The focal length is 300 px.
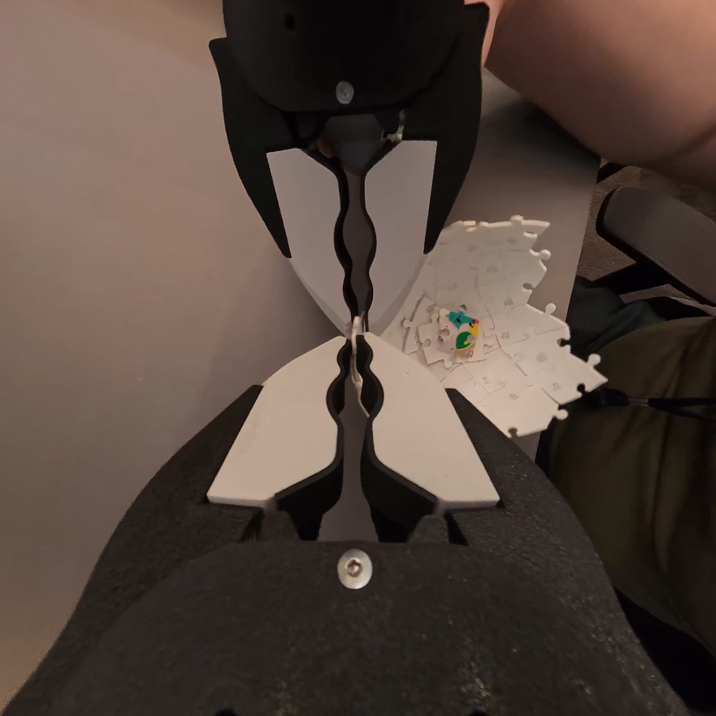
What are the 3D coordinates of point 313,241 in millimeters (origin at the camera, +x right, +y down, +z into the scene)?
(-20, -51, 131)

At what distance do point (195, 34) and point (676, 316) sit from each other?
0.700 m

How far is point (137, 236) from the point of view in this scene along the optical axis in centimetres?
18.6

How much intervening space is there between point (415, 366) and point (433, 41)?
0.329 ft

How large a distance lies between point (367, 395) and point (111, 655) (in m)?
0.079

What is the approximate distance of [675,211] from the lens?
0.389 metres

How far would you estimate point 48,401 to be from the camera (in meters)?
0.179

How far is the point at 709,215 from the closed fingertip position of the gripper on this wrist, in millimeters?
1771

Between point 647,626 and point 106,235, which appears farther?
point 647,626

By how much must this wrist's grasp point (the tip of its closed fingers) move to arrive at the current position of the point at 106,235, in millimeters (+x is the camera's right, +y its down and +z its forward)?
(-152, -66, 39)

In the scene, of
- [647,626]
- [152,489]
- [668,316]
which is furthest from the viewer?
[668,316]

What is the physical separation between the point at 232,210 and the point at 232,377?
0.109 metres

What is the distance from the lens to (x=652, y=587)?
0.915 ft

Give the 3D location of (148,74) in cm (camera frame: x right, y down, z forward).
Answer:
(-12.8, -17.4, 18.4)

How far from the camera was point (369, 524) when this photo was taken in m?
0.217

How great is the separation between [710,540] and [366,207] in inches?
13.67

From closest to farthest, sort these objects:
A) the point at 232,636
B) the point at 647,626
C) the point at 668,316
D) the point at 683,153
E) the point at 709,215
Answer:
1. the point at 232,636
2. the point at 683,153
3. the point at 647,626
4. the point at 668,316
5. the point at 709,215

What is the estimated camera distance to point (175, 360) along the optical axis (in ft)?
0.628

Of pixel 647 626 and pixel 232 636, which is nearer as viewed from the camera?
pixel 232 636

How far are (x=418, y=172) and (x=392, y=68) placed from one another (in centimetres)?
3.1

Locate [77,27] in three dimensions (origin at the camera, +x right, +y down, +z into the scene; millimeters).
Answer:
(-165, -194, 177)

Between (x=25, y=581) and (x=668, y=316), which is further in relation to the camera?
(x=668, y=316)

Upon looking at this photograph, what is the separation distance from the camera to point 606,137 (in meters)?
0.223

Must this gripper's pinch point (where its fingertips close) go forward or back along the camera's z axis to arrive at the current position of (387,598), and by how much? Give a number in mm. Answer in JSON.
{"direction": "back", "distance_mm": 98}

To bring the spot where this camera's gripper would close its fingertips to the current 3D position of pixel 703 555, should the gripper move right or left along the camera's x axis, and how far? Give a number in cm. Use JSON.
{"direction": "right", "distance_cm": 26.7}

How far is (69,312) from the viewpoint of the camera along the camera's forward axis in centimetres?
18.0

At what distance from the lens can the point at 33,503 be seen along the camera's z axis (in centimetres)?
17.9
